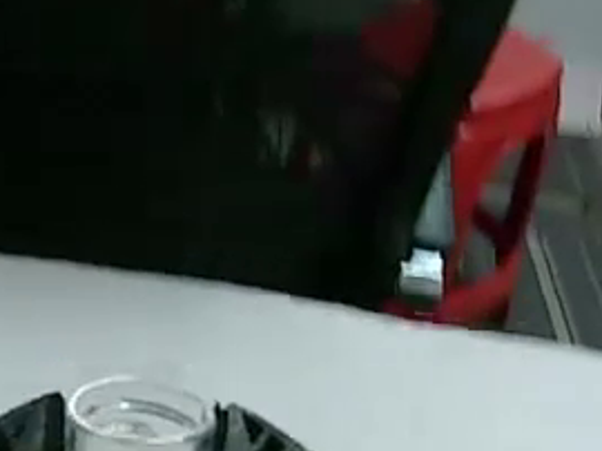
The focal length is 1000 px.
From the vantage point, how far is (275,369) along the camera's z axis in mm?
434

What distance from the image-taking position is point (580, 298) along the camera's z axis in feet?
5.870

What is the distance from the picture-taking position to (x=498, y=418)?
1.437 ft

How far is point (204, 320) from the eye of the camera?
1.482 feet

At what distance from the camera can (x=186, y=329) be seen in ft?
1.462

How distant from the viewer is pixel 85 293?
45.1cm

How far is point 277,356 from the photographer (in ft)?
1.447

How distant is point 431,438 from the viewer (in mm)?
420
